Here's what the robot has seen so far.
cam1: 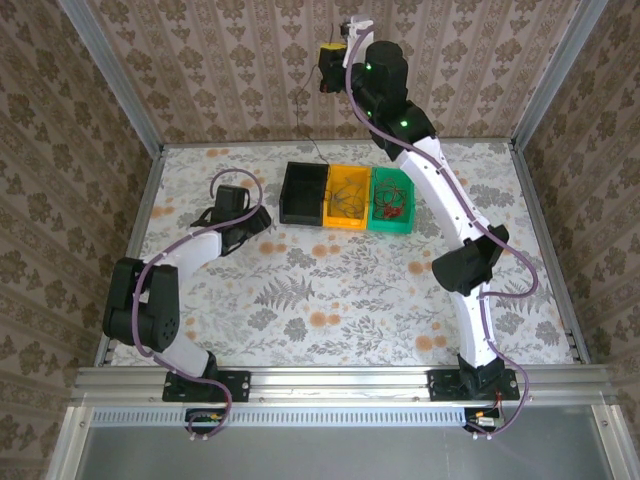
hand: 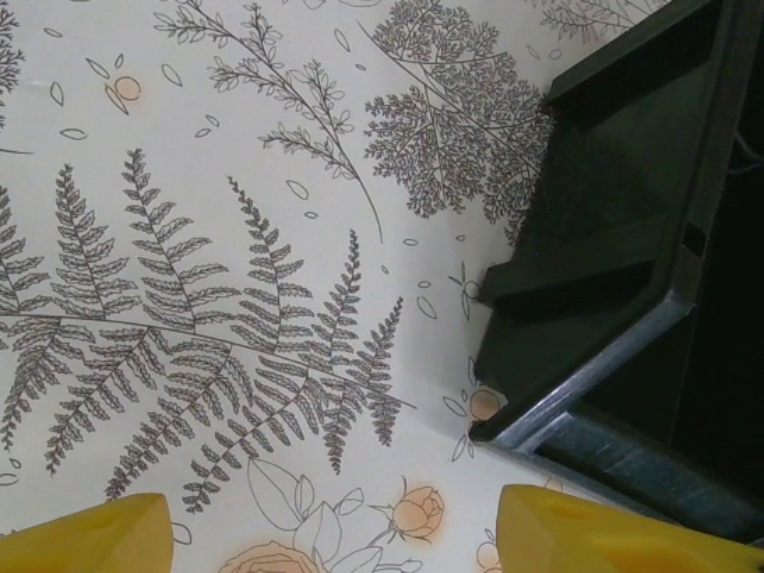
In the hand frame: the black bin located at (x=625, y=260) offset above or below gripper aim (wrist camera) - up: 0.025 metres
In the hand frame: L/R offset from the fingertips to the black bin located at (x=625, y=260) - right: 0.075 metres
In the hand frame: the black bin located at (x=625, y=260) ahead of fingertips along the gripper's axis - 0.060 metres
